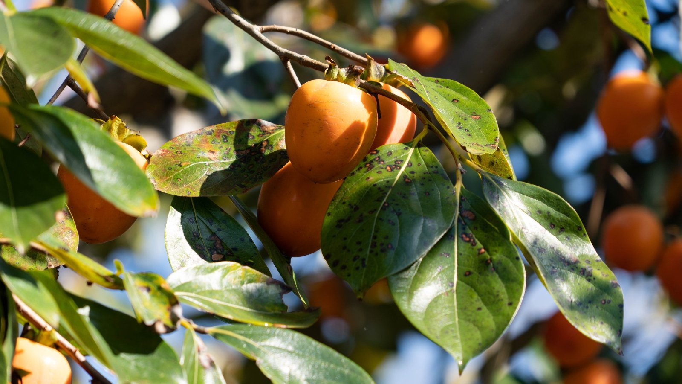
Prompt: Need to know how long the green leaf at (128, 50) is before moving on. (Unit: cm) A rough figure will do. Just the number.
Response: 11

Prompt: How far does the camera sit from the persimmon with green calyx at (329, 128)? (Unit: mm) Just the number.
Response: 690

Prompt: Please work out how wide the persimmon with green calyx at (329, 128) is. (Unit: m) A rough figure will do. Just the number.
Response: 0.06

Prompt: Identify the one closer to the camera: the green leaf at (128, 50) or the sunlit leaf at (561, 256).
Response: green leaf

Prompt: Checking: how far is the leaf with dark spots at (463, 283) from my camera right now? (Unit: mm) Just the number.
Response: 651

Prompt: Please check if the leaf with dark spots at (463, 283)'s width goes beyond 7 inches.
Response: nope

